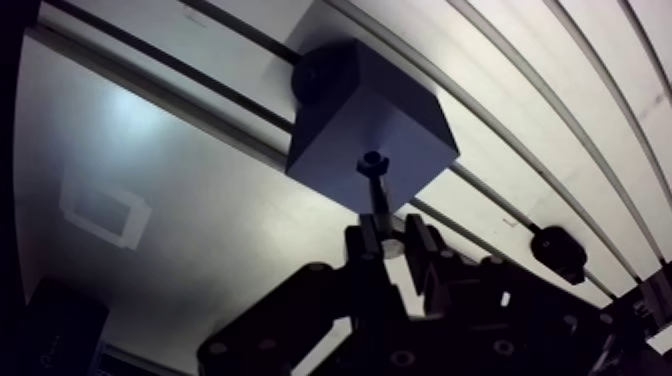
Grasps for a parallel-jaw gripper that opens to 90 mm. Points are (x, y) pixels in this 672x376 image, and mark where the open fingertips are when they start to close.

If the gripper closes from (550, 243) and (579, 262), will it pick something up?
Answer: No

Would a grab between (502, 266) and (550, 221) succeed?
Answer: No

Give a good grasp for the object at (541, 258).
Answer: [[542, 272], [590, 233]]

